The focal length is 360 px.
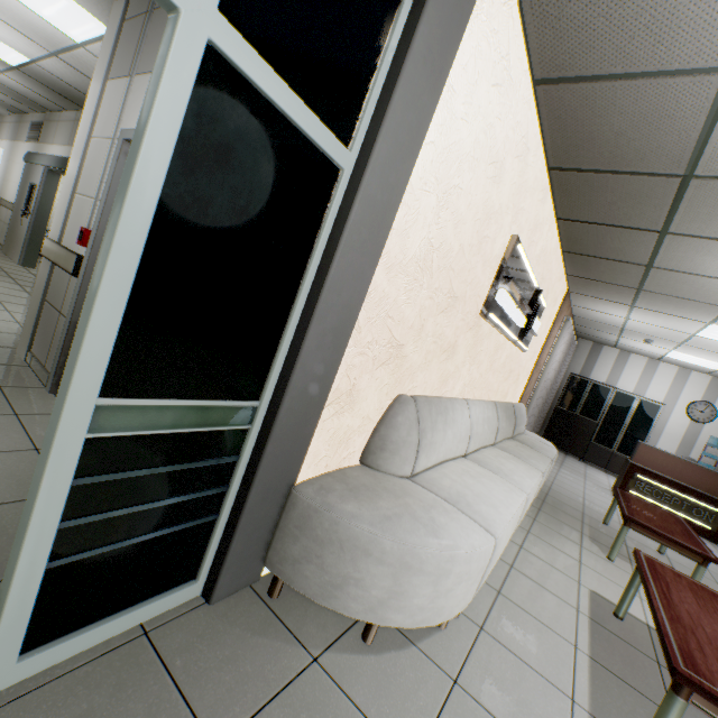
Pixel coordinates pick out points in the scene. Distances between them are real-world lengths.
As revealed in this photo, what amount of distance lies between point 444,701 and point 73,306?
3.53m

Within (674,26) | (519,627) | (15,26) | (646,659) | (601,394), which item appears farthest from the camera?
(601,394)

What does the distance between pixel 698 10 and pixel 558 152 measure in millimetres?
1298

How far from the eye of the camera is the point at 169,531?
1.42 meters

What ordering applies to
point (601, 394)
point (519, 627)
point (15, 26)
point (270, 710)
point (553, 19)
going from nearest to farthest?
point (270, 710) → point (553, 19) → point (519, 627) → point (15, 26) → point (601, 394)

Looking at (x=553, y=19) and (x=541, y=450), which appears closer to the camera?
(x=553, y=19)

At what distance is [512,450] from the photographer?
4.38m

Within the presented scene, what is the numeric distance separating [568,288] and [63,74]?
8700 mm

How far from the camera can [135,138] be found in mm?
920

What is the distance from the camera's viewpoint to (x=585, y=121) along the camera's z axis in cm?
250

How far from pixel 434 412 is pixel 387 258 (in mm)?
1250

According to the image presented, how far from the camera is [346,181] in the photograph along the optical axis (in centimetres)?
147

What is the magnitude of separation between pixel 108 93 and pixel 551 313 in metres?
6.35

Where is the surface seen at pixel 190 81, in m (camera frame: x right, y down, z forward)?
(-0.44, -0.72, 0.93)

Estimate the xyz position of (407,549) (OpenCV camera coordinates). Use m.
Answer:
(0.22, 0.86, 1.63)

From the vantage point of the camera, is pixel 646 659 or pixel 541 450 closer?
pixel 646 659

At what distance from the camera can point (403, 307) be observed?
210 cm

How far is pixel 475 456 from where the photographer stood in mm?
3461

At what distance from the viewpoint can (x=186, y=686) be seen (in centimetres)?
129

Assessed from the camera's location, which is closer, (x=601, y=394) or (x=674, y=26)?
(x=674, y=26)

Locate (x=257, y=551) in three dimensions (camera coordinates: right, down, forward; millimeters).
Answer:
(-500, 948, 1770)

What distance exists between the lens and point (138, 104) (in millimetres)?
2713

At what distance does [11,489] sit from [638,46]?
399cm
